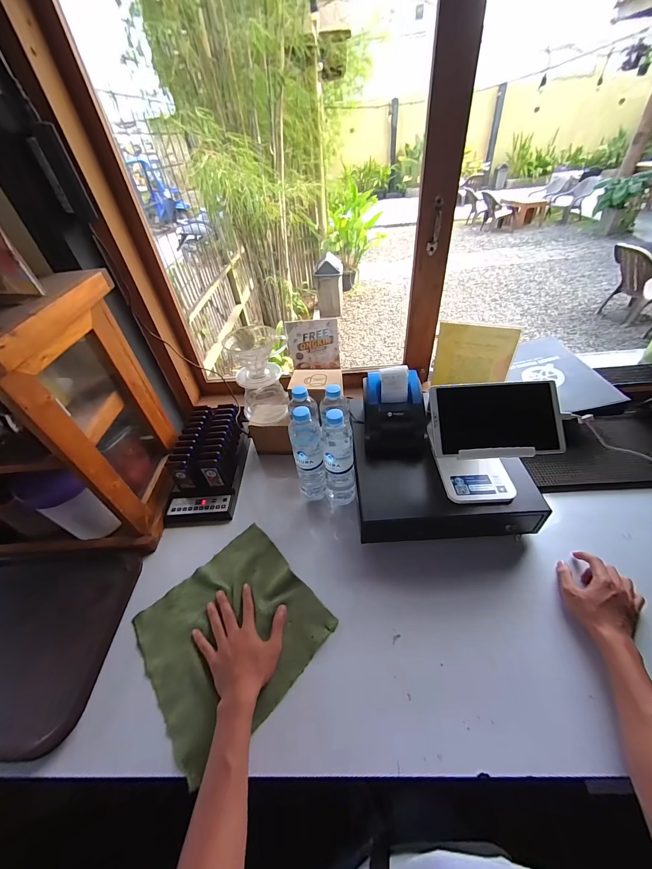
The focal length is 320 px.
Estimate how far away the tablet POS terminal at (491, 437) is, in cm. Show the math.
Edges: (429, 442), (565, 442)
Actual size ~ 24.0 cm
Size in the image = 565 - 429 = 136 px
Distance = focal length * actual size / size in the image = 320 * 24.0 / 136 = 56.5 cm
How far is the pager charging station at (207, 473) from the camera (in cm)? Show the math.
Edges: (207, 406), (201, 525)
Actual size ~ 28.5 cm
Size in the image = sqrt((207 - 201)**2 + (525 - 406)**2) = 119 px
Distance = focal length * actual size / size in the image = 320 * 28.5 / 119 = 76.6 cm
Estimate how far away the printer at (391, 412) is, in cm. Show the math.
Edges: (394, 367), (394, 458)
Actual size ~ 19.3 cm
Size in the image = 458 - 367 = 91 px
Distance = focal length * actual size / size in the image = 320 * 19.3 / 91 = 67.9 cm
